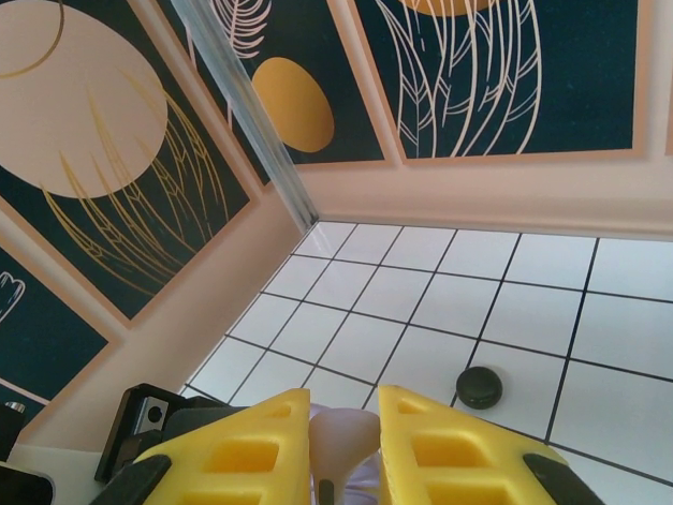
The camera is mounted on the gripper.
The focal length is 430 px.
Q1. Camera-to-spot at pixel (56, 178) range? Give it in meters. Leave out the unit.
A1. 0.567

Q2. distance camera the spot at pixel (609, 172)
Give it in meters. Leave out the unit.
A2. 0.538

Q3. How much distance separates the camera from the spot at pixel (29, 223)? Give it in meters. Leave out the unit.
A3. 0.548

Q4. Estimate depth: the spot at pixel (411, 407). Give it in meters. Leave out the unit.
A4. 0.080

Q5. In terms of distance from the camera, by what margin does the spot at pixel (409, 165) exceed the spot at pixel (77, 221)? Give it in meters. Leave out the unit.
A5. 0.111

Q6. I'm wondering how far the spot at pixel (409, 165) is from the spot at pixel (56, 178). Give it in meters. Leave out the unit.
A6. 0.520

Q7. Can you measure the spot at pixel (411, 407) to the spot at pixel (29, 223)? Give it in meters. Leave out the unit.
A7. 0.629

